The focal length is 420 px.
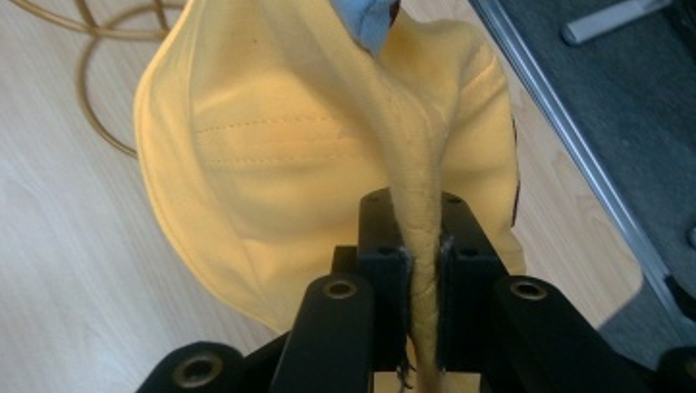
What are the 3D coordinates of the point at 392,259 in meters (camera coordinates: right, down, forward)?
(0.008, 0.012, 0.079)

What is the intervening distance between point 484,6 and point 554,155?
40.31 inches

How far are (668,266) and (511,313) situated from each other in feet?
4.865

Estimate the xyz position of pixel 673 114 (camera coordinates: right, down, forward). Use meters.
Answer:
(1.092, -0.275, 1.349)

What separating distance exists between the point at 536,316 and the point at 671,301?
146.7 centimetres

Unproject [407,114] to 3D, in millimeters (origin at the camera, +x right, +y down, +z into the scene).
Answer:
(12, -17, 86)

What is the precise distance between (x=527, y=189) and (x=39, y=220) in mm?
436

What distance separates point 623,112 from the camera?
1302 mm

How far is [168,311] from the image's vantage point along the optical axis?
13.08 inches

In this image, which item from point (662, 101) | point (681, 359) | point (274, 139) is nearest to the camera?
point (681, 359)

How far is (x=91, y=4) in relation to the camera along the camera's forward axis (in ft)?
1.252

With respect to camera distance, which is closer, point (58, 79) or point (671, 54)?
point (58, 79)

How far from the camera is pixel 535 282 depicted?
7.2 centimetres

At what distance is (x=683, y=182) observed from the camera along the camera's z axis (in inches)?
50.70

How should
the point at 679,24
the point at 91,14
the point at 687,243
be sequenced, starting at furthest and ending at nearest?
the point at 679,24, the point at 687,243, the point at 91,14

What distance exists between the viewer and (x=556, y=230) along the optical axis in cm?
42.5

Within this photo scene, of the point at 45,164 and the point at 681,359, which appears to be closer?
the point at 681,359

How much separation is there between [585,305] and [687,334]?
3.576 feet

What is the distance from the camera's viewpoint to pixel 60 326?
314mm

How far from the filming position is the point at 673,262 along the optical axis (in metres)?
1.206

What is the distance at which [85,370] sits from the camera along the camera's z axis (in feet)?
1.019

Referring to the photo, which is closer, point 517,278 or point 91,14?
point 517,278

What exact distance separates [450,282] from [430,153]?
0.089 ft
